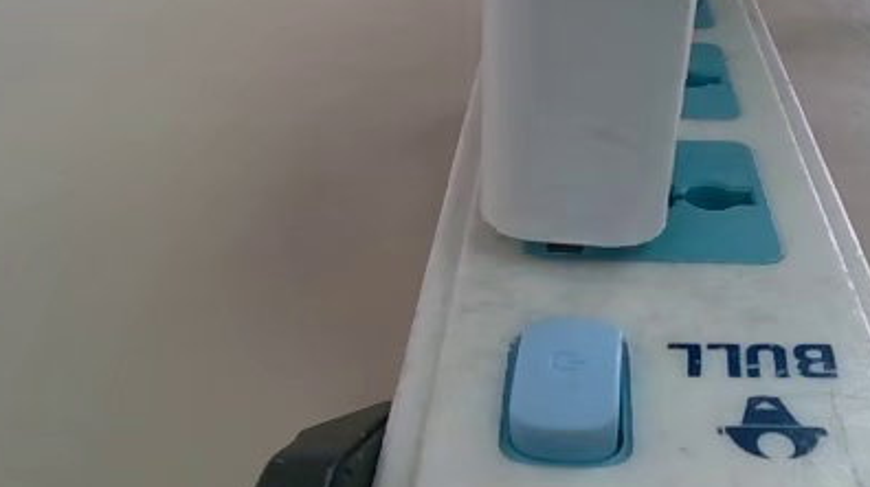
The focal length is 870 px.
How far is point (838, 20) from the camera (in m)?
0.273
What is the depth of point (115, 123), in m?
0.207
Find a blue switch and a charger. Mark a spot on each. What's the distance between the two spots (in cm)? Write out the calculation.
Blue switch: at (563, 393), depth: about 8.6 cm
Charger: at (594, 42), depth: about 8.9 cm
Difference across the image: about 3.6 cm
Depth difference = 8.9 - 8.6 = 0.3 cm
Straight-line distance = sqrt(difference across the image^2 + depth difference^2) = sqrt(3.6^2 + 0.3^2) = 3.6 cm
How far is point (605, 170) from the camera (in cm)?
9.9
